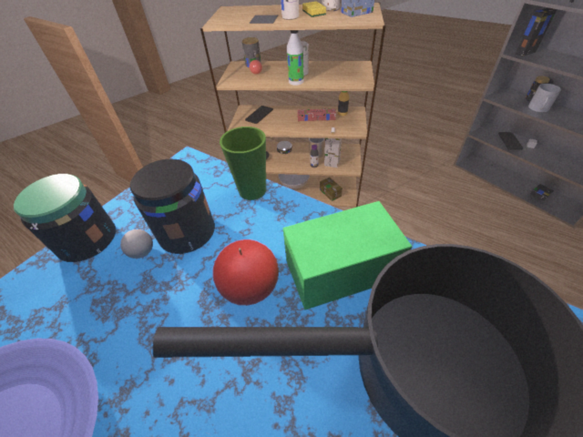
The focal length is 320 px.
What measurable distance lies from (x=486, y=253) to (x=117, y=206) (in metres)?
0.512

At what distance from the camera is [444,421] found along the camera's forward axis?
0.950 ft

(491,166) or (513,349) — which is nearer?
(513,349)

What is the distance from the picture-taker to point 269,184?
0.524 metres

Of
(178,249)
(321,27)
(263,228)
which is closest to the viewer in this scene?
(178,249)

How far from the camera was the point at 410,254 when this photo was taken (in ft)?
1.011

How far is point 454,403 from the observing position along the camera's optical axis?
29.8cm

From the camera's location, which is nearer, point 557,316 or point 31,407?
point 557,316

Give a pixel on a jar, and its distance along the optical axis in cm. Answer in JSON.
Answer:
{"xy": [66, 218], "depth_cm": 38.3}

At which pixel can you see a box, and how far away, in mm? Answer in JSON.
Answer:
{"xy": [342, 252], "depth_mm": 340}

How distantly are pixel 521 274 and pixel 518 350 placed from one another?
0.089m

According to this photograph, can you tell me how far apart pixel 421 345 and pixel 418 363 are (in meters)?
0.020

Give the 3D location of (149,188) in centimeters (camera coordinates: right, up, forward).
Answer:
(-16.5, 3.5, 36.8)

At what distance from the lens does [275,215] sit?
0.477 m

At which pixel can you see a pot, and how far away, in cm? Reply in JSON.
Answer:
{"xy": [440, 347], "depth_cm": 33.3}

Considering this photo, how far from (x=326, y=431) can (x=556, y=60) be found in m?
1.838

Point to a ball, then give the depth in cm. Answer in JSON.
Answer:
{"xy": [137, 244], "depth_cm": 40.9}

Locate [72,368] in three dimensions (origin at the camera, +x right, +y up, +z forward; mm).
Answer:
(-227, -155, 326)

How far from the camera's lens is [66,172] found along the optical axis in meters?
2.121

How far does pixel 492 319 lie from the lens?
1.126 feet

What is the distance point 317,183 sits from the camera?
1.912 metres
